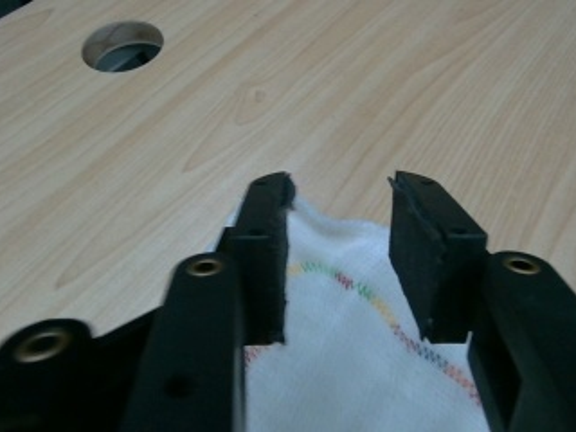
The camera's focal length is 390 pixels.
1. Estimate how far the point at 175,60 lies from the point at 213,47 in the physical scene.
1.0 inches
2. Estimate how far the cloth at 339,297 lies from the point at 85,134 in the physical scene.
6.3 inches
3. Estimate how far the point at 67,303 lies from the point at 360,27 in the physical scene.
9.1 inches
